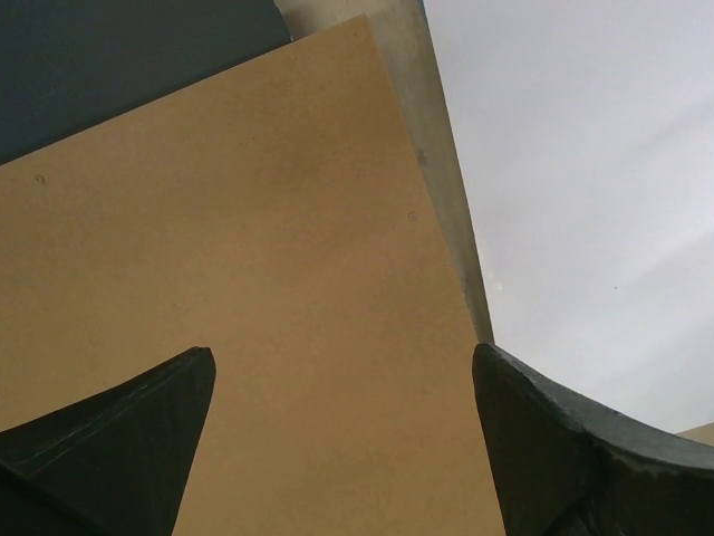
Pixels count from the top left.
the brown board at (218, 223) left/right from fingers (mm): left: 78
fingertips to the brown board along approach axis (mm): 123
